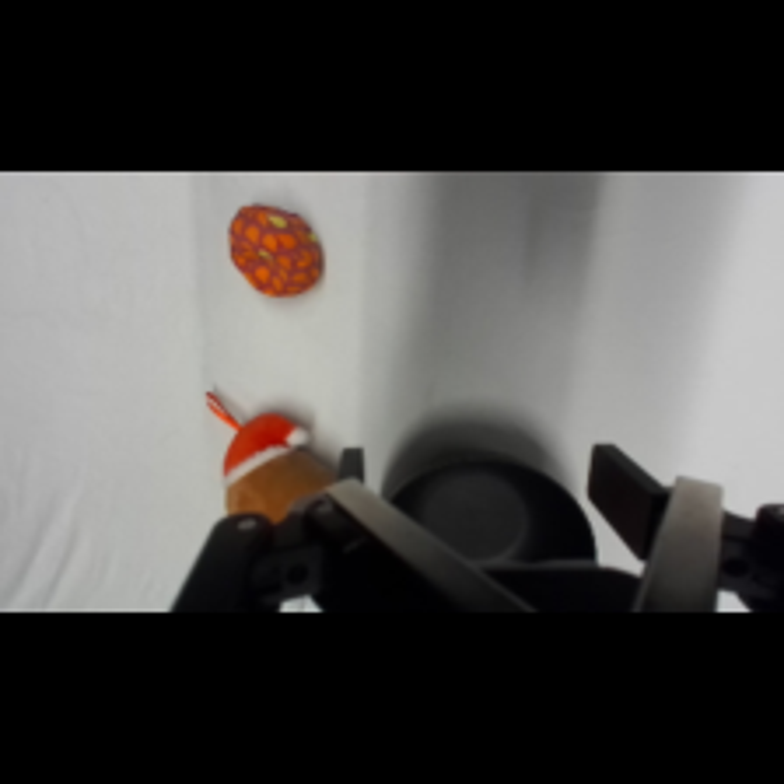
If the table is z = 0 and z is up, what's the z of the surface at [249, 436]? 0.039 meters
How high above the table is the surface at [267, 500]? 0.072 meters
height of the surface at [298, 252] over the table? 0.049 meters
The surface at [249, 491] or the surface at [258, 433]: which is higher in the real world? The surface at [249, 491]
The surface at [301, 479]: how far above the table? 0.057 meters
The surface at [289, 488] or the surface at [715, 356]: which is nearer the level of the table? The surface at [715, 356]
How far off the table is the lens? 0.358 meters
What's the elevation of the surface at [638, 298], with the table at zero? 0.000 meters
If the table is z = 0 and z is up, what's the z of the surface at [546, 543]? 0.018 meters
